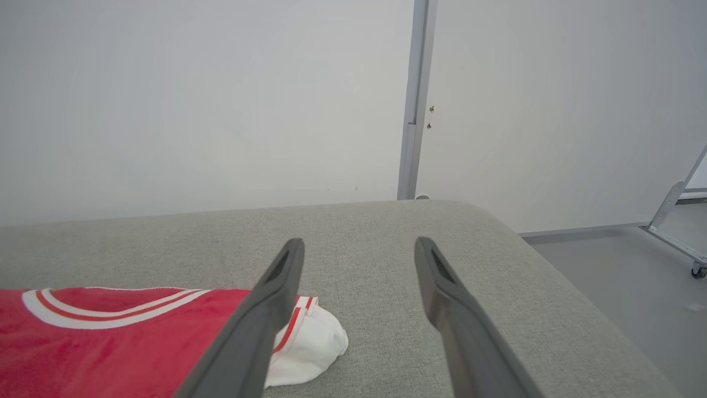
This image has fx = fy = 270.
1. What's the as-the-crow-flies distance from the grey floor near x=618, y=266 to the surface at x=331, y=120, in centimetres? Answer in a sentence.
In the real scene, the grey floor near x=618, y=266 and the surface at x=331, y=120 are separated by 104.3 centimetres, point to point.
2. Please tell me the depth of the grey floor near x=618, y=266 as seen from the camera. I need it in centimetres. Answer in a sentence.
From the lens, the grey floor near x=618, y=266 is about 87.4 centimetres away.
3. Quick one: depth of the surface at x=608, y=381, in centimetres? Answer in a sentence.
The picture puts the surface at x=608, y=381 at a depth of 20.2 centimetres.
